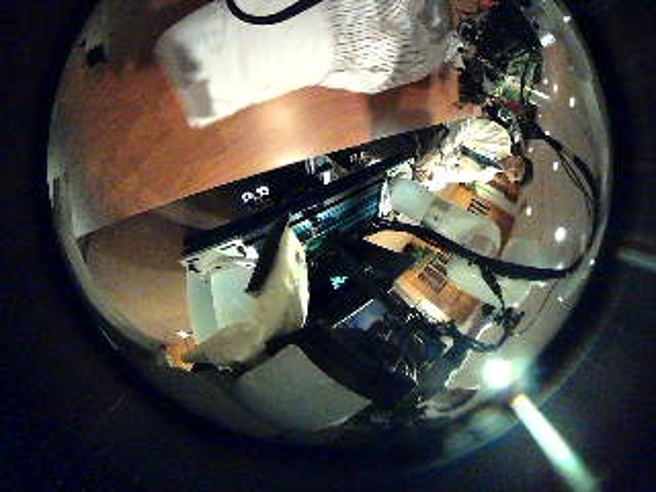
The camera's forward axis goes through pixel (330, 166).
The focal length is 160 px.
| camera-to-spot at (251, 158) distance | 0.141 m |
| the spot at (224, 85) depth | 0.074 m |
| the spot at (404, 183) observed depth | 0.388 m |
